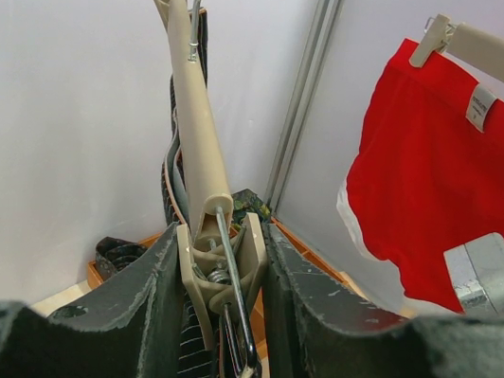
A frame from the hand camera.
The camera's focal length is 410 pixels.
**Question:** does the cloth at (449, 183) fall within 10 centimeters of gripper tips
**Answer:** no

